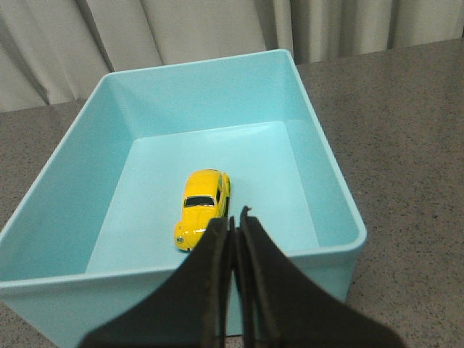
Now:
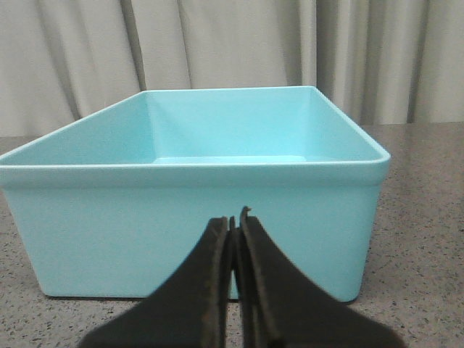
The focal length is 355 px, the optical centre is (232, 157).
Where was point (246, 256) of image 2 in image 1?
on the gripper
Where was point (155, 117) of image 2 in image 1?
[123, 99]
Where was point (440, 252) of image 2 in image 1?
[413, 249]
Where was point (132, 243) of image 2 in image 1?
hidden
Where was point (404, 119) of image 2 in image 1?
[385, 43]
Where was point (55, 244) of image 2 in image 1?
[63, 325]
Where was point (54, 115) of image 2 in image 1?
[12, 88]
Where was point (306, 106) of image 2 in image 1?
[282, 71]
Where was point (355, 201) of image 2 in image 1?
[336, 273]
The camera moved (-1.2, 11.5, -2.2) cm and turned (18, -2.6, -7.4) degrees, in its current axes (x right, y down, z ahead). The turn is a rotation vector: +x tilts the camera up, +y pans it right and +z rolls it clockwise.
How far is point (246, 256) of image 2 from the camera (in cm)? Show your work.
Same point in image 1: it moves with the camera, so can't triangulate
Depth by eye ≈ 9.6 cm
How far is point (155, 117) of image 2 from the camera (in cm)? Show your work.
Same point in image 1: (123, 99)
Lens distortion: small
With the camera's turn undone = (123, 99) rotated by (-18, 2.6, 7.4) degrees = (142, 199)
Parallax in y = 199 - 117 = 82 px
Pixels from centre = 199 - 157 = 42 px
Depth = (focal length · move down - pixels from centre · move ahead) / parallax = (355 · 11.5 - 42 · (-2.2)) / 82 = (4082.5 - (-92.4)) / 82 = 4174.9 / 82 = 50.9 cm
